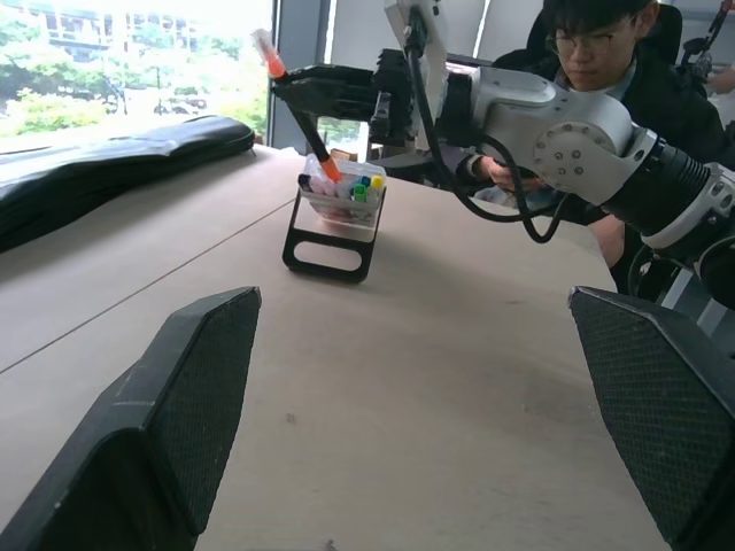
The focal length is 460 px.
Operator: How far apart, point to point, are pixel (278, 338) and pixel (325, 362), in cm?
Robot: About 3.7 cm.
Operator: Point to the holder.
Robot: (335, 211)
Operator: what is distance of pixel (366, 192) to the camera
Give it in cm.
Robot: About 38.3 cm.
